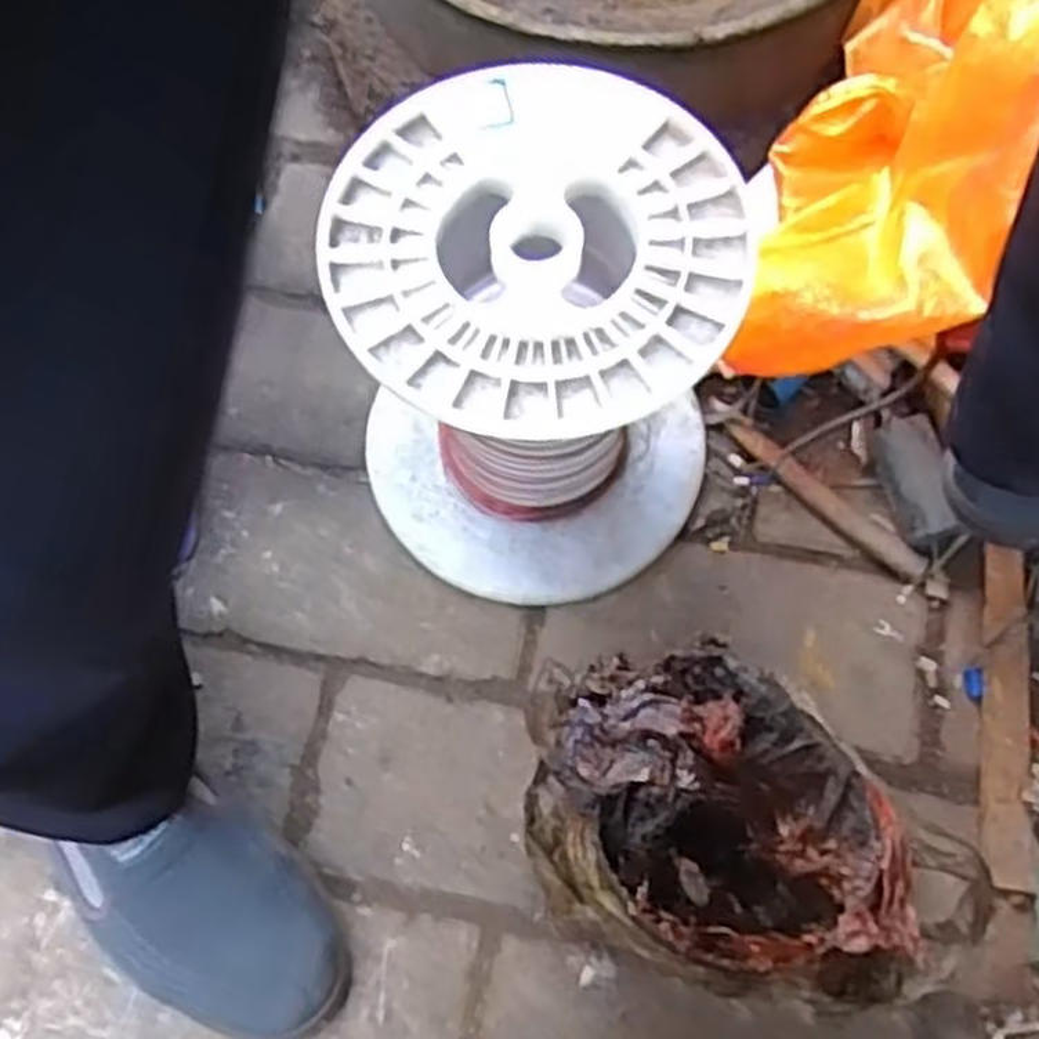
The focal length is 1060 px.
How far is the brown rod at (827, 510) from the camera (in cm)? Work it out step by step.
Endpoints: (726, 426), (922, 575)
Physical span ≈ 15.6 cm
Apparent span = √((922 - 726)² + (575 - 426)²) = 246 px
Distance from the camera = focal length × physical span / apparent span = 1060 × 15.6 / 246 = 67.2 cm
